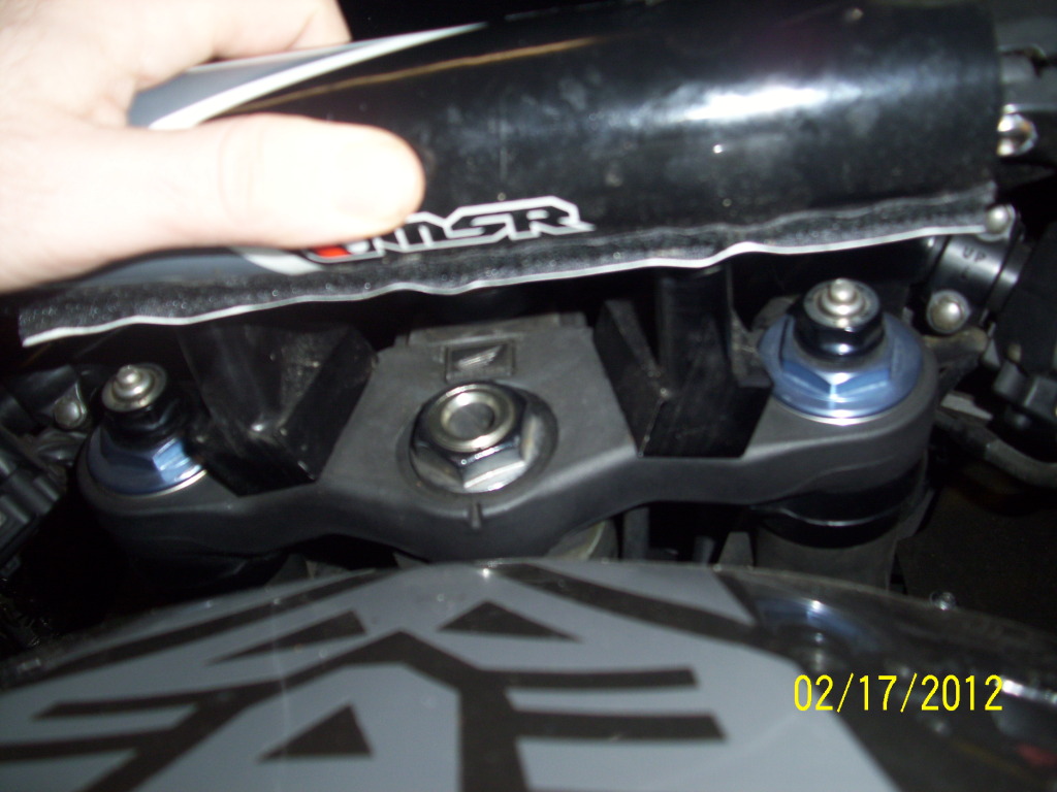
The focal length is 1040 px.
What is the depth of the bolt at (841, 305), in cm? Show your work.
Edges: (802, 305), (880, 305)
Physical span ≈ 2.2 cm
Span in the image = 880 - 802 = 78 px
Depth = focal length · physical span / span in the image = 1040 · 2.2 / 78 = 29.3 cm
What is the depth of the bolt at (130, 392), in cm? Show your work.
Edges: (103, 387), (166, 387)
Physical span ≈ 1.9 cm
Span in the image = 166 - 103 = 63 px
Depth = focal length · physical span / span in the image = 1040 · 1.9 / 63 = 31.4 cm
